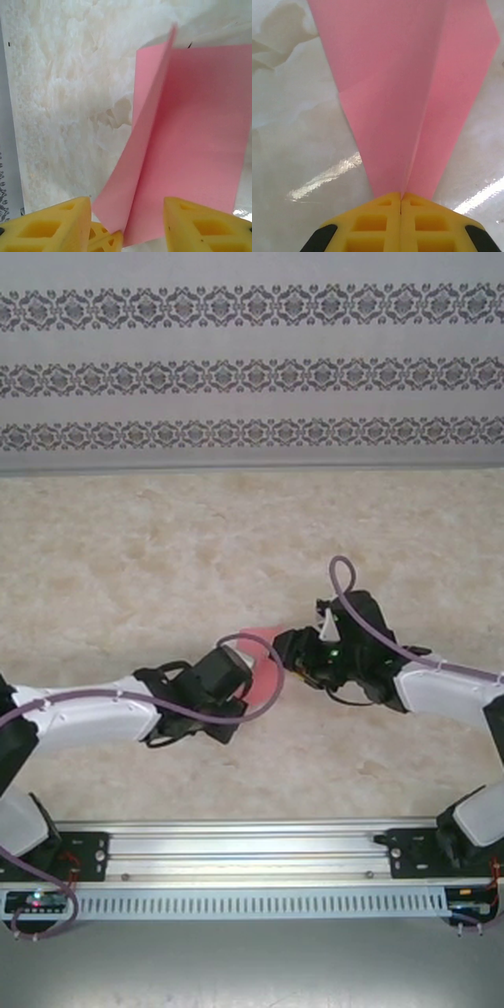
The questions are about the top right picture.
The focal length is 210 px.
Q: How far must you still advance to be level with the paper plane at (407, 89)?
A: 42 mm
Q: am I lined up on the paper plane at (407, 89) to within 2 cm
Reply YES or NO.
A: NO
